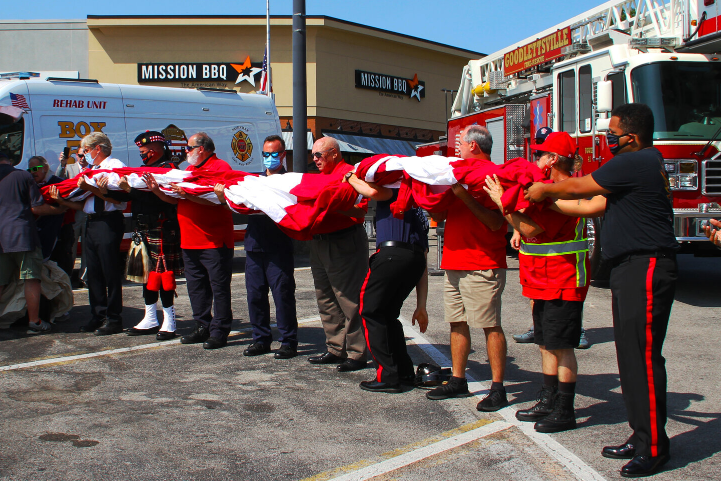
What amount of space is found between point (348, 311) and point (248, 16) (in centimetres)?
2492

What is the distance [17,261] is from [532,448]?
17.7 feet

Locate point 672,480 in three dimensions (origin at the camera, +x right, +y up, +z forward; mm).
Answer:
(1592, -1222, 4656)

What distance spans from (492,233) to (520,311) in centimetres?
447

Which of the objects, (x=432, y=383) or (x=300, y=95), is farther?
(x=300, y=95)

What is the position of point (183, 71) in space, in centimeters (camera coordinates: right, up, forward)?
(-630, 601, 3005)

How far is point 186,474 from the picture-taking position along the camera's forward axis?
4.54 metres

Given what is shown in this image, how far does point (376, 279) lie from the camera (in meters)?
6.25

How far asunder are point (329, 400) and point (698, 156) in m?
6.47

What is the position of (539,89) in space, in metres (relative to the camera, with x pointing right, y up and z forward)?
(2.81, 2.38, 13.68)

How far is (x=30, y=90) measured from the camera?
1209cm

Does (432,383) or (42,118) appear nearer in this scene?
(432,383)

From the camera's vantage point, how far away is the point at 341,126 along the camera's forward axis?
3230 centimetres

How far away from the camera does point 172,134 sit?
13.6m

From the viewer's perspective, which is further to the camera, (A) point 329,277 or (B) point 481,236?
(A) point 329,277

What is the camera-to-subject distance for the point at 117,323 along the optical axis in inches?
330

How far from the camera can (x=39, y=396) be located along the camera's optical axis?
598 cm

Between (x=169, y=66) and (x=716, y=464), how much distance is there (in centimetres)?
2744

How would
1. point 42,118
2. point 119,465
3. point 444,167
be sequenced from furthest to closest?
point 42,118
point 444,167
point 119,465

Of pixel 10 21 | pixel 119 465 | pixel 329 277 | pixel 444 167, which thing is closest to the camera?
pixel 119 465

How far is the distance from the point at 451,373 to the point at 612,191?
2431 mm

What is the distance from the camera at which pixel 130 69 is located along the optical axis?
97.5ft

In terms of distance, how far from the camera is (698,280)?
12896 mm
